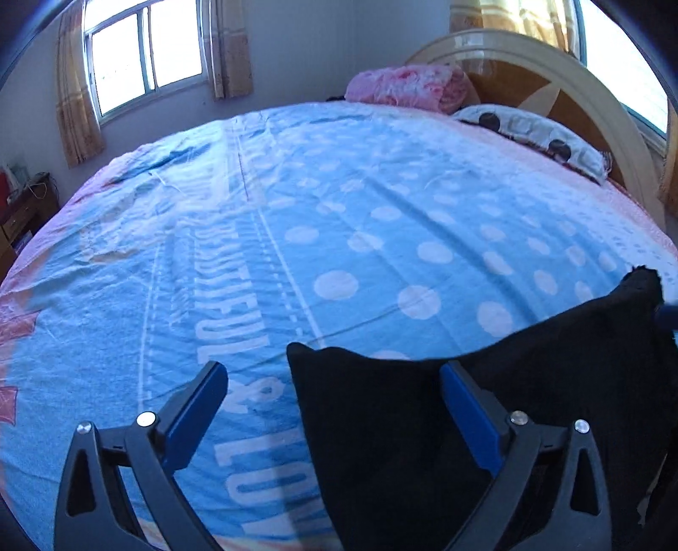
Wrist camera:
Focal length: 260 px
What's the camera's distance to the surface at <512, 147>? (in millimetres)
521 mm
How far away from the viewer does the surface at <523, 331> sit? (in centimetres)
13.6 cm
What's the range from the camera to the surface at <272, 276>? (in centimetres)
19.4 cm
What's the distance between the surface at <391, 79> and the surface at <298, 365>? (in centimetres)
129.1 cm
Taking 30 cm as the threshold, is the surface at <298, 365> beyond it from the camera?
No
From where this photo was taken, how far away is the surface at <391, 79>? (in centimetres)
87.9 cm
